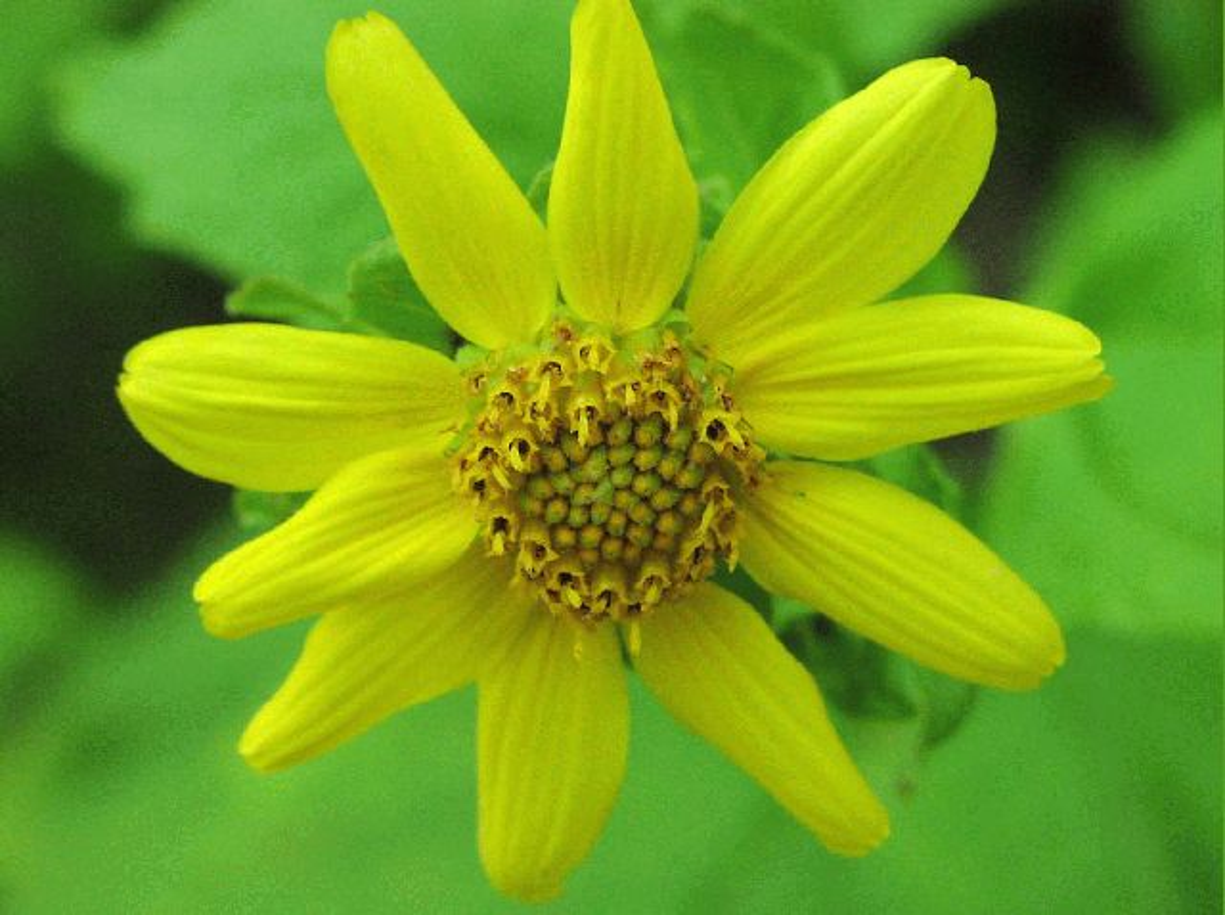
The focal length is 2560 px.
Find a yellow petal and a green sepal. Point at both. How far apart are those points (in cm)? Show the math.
Yellow petal: pixel (913, 376), depth ≈ 10.1 cm
Green sepal: pixel (356, 307), depth ≈ 11.0 cm
Gap across the image ≈ 2.3 cm
Depth gap = 11.0 − 10.1 = 0.9 cm
Distance = √(gap across the image² + depth gap²) = √(2.3² + 0.9²) = 2.5 cm
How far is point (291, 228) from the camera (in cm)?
13.2
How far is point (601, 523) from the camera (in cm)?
10.6
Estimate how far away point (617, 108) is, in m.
0.101
